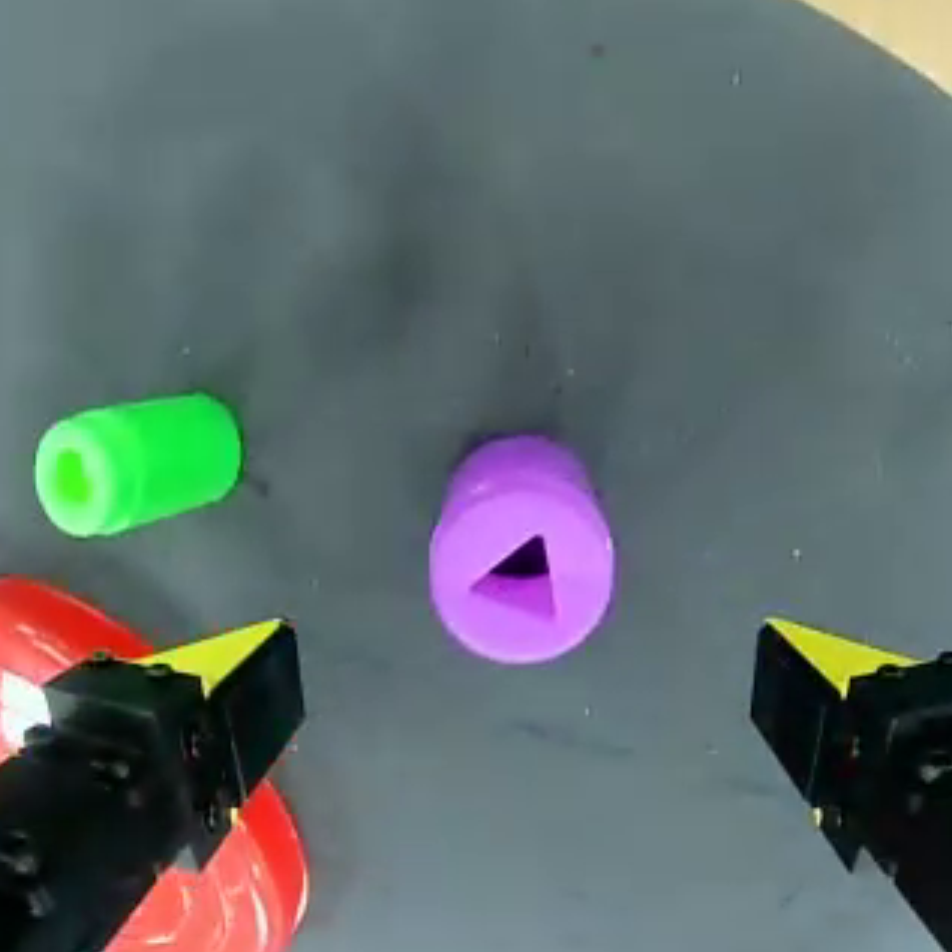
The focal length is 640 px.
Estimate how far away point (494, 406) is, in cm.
15.2
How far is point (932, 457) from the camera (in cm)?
15.7
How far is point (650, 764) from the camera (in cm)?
15.8
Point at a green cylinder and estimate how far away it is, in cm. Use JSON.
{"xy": [121, 466], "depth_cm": 10.2}
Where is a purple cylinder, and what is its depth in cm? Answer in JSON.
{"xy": [521, 542], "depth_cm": 10.0}
